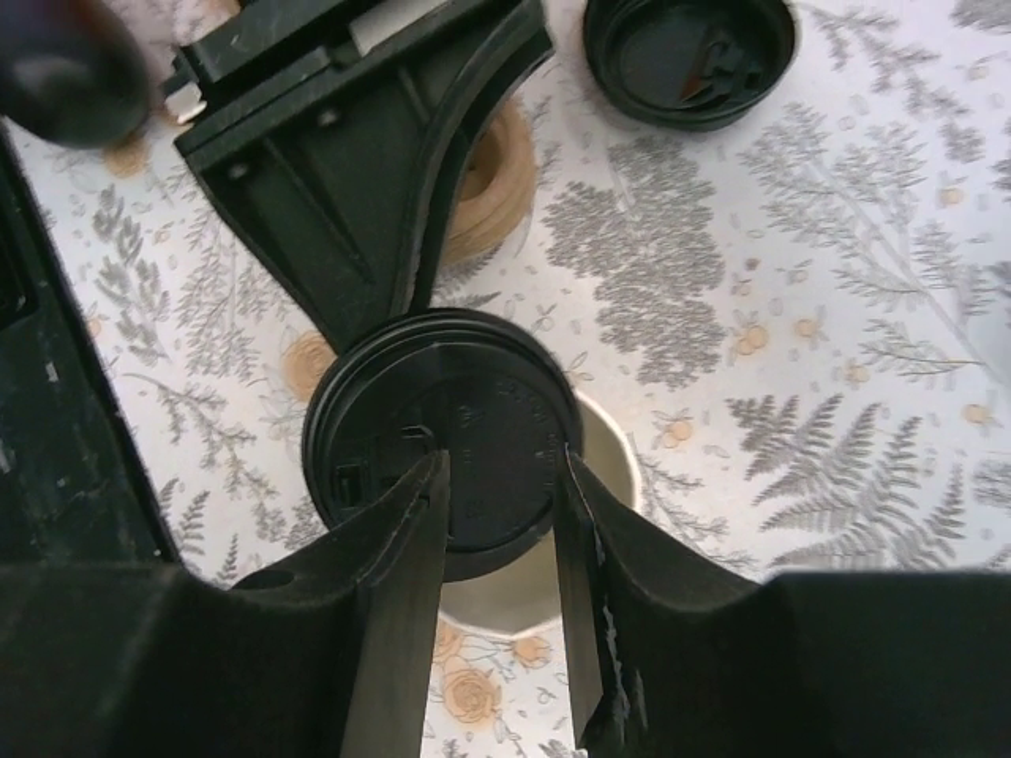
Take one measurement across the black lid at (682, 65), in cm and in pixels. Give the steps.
Actual size ≈ 9.2 cm
Edge pixels: (590, 65), (787, 65)
Size in pixels = 787 − 590 = 197 px
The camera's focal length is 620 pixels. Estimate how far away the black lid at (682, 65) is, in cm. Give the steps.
Distance = focal length × actual size / size in pixels = 620 × 9.2 / 197 = 29.0 cm
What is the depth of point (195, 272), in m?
0.348
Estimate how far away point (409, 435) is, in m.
0.173
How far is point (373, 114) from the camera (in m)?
0.164
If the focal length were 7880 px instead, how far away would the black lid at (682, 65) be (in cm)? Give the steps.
Distance = focal length × actual size / size in pixels = 7880 × 9.2 / 197 = 368.0 cm
